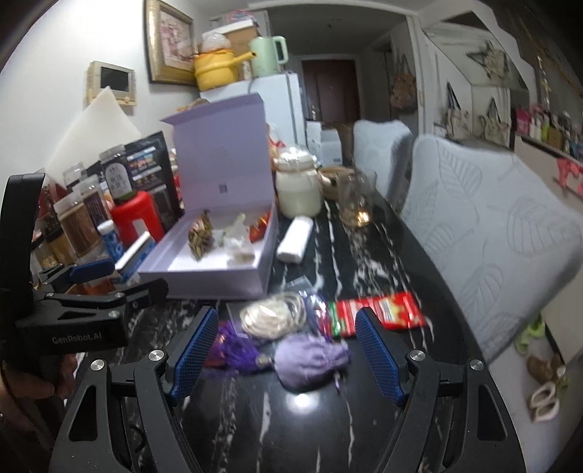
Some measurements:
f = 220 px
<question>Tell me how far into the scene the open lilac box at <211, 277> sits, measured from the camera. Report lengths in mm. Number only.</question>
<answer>309</answer>
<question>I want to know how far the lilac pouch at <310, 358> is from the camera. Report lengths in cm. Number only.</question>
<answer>20.2</answer>
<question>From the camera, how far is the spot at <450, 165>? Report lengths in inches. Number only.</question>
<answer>13.6</answer>
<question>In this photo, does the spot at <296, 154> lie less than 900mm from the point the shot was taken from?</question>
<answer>Yes</answer>
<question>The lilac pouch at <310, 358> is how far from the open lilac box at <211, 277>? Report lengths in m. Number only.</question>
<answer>0.183</answer>
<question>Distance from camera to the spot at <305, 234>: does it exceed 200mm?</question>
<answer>Yes</answer>
